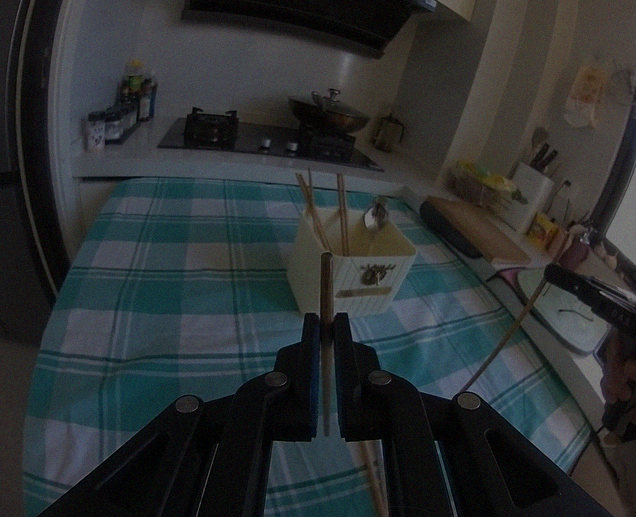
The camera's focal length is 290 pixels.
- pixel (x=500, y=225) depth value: 881 mm
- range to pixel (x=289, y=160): 807 mm
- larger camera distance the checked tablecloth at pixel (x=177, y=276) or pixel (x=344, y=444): the checked tablecloth at pixel (x=177, y=276)
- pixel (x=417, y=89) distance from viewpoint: 1103 mm
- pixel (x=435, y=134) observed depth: 1033 mm
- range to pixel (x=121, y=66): 681 mm
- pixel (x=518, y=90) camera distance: 780 mm
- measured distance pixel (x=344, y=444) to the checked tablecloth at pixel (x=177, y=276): 341 mm
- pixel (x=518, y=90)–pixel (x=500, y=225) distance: 566 mm
